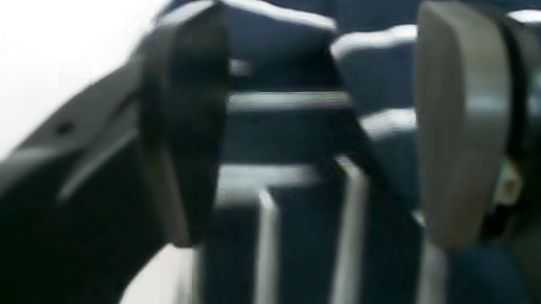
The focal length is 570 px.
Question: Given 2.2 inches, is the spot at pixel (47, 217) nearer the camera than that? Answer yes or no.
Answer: No

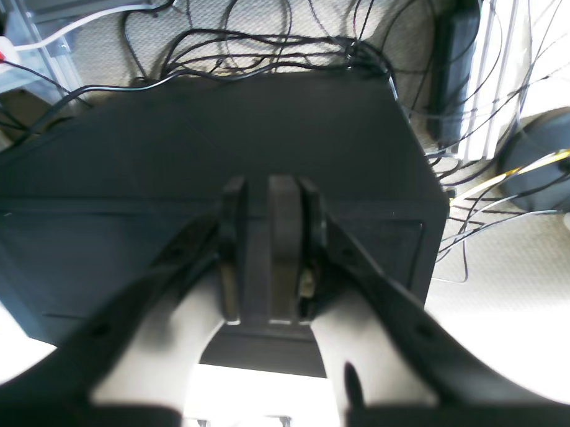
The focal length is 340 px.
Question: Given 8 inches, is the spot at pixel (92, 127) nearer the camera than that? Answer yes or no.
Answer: No

